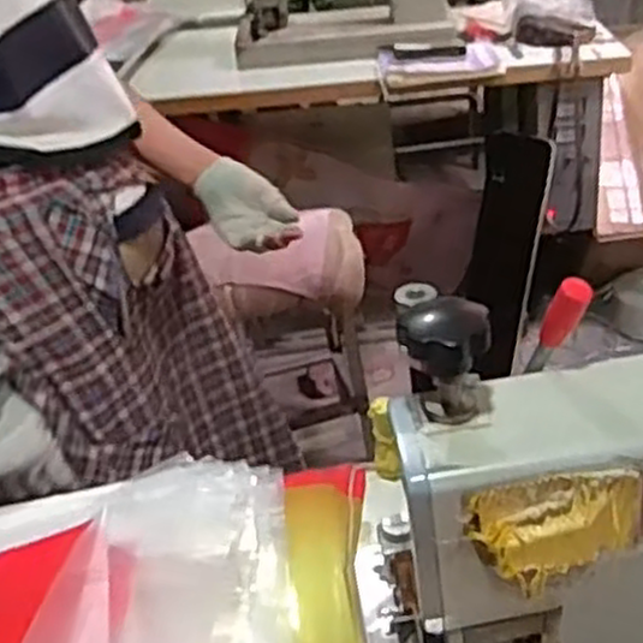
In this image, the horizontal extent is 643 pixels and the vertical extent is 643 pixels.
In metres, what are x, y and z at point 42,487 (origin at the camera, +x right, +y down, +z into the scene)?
(-0.270, 0.167, 0.921)

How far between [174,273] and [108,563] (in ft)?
1.750

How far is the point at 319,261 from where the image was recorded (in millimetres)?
1711

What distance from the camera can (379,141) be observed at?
2.233m

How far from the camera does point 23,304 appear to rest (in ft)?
3.015

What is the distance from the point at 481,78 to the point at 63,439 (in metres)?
1.330

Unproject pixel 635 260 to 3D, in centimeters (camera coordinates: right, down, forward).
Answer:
(85.4, -16.8, 232.8)

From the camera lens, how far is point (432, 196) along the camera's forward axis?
232.5cm

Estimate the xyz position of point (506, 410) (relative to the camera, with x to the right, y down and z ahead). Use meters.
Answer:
(0.099, 0.047, 0.460)

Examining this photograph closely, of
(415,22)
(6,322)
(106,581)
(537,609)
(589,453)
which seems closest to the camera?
(589,453)

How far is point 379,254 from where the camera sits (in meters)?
2.396

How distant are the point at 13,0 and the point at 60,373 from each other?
1.158ft

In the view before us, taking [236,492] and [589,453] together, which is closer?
[589,453]

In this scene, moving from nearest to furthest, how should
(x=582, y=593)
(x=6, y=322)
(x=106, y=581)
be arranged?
(x=582, y=593) → (x=106, y=581) → (x=6, y=322)

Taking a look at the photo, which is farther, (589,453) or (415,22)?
(415,22)

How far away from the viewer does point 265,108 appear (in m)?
2.173

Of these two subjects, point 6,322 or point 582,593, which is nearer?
point 582,593

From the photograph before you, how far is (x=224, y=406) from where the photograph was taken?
1228mm

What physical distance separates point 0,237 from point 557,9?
1602mm

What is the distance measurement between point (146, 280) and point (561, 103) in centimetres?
129.9

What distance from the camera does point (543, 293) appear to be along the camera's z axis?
244.9 cm

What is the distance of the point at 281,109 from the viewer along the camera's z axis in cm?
218.4

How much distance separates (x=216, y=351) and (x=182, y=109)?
3.487 feet
